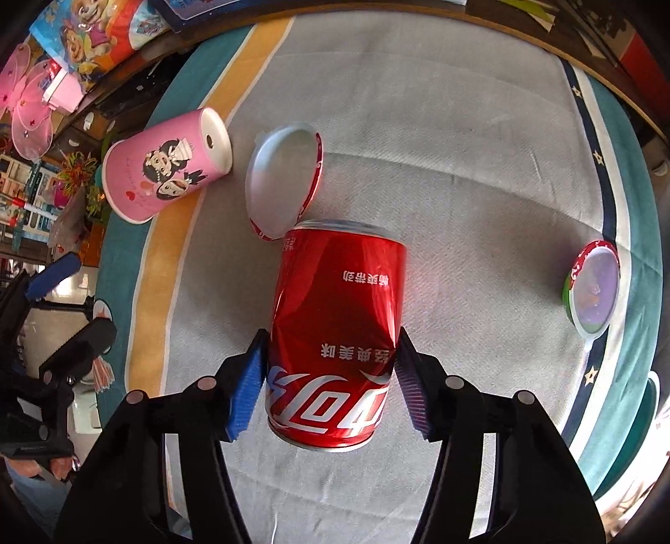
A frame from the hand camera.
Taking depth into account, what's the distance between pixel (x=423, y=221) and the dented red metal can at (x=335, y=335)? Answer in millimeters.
Estimated: 88 mm.

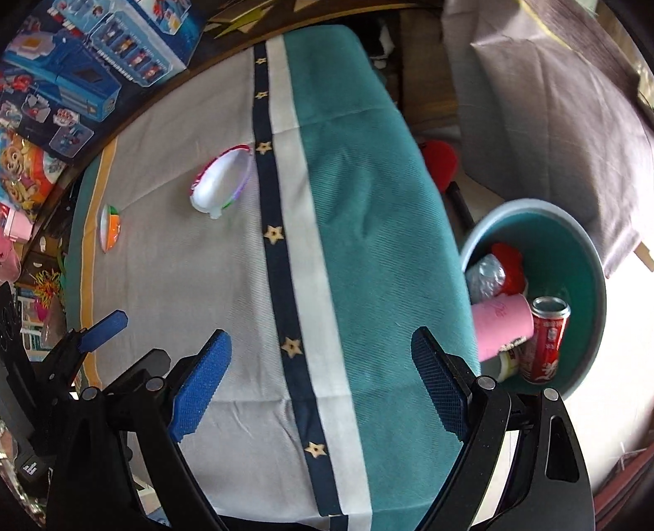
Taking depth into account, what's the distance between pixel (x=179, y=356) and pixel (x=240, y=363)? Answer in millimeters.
Estimated: 74 mm.

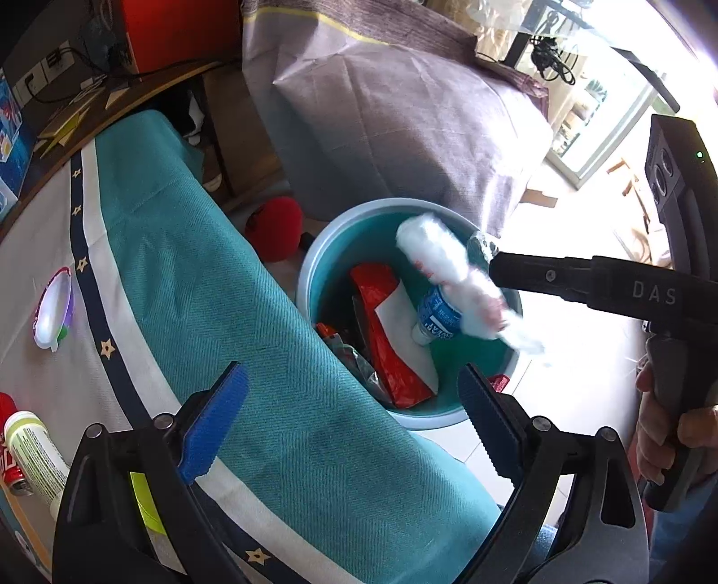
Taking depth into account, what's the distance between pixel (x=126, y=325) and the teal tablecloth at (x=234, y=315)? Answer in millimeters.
Estimated: 90 mm.

